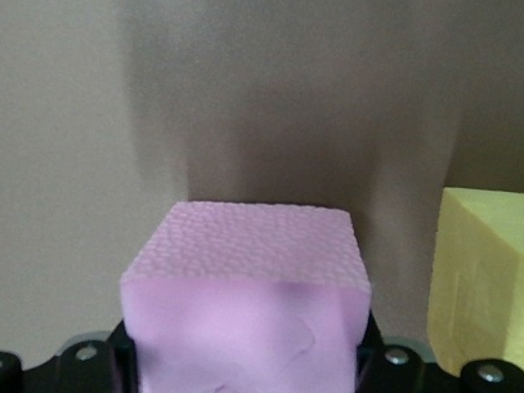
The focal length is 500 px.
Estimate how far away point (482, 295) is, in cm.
14.2
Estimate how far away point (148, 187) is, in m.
0.18
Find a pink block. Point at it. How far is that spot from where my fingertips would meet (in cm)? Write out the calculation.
Where the fingertips would meet: at (254, 324), depth ≈ 16.4 cm
Pink block: at (246, 298), depth ≈ 11.4 cm
Forward = object depth − fingertip depth = 11.4 − 16.4 = -5.0 cm
Right of the fingertips ≈ 0.1 cm
Down from the fingertips ≈ -2.5 cm
Distance = √(forward² + right² + down²) = √((-5.0)² + 0.1² + (-2.5)²) = 5.6 cm
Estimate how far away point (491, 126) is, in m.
0.18
